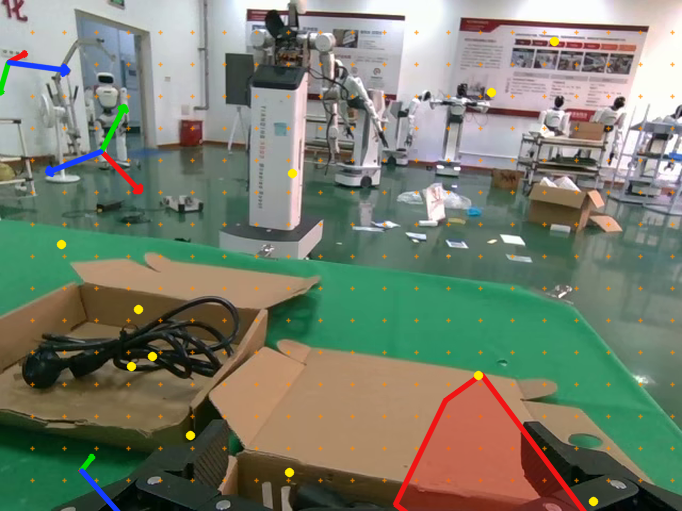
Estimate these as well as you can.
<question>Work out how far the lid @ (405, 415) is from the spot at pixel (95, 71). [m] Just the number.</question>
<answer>6.66</answer>
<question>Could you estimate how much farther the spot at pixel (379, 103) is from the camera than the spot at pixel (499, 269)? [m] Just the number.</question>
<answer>2.73</answer>
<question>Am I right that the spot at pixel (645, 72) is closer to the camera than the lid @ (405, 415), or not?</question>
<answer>No</answer>
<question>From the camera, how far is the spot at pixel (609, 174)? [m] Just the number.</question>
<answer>6.10</answer>
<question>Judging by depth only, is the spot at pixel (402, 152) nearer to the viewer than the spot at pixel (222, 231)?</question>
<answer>No</answer>
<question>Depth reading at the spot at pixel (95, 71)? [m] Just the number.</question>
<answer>5.50</answer>
